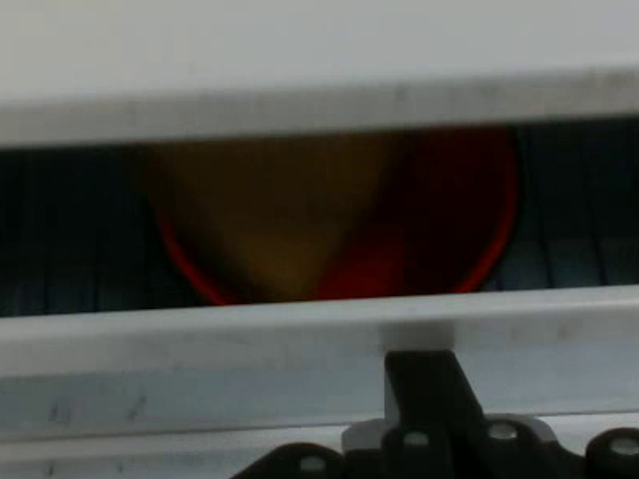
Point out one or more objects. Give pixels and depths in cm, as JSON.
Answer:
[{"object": "red dish", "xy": [466, 229], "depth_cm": 35.6}]

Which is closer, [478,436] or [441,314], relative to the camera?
[478,436]

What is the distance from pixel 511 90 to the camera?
16.2cm

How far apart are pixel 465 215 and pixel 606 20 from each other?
0.654 feet

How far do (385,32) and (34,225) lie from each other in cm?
30.0

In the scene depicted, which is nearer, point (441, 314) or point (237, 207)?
point (441, 314)

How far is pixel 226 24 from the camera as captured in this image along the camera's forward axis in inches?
6.39

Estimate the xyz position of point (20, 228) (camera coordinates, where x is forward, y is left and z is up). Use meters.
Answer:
(0.426, 0.133, 0.005)

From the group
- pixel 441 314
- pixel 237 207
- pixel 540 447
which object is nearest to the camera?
pixel 540 447

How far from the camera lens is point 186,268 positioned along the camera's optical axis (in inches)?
14.26

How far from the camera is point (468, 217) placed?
35.8 cm

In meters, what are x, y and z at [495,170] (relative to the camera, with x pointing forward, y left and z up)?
(0.351, -0.063, 0.024)

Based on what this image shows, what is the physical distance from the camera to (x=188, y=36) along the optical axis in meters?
0.162

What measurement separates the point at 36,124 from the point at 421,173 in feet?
0.782

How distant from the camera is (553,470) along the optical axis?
134mm

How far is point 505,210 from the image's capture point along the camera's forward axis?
0.334 metres

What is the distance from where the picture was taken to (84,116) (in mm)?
160
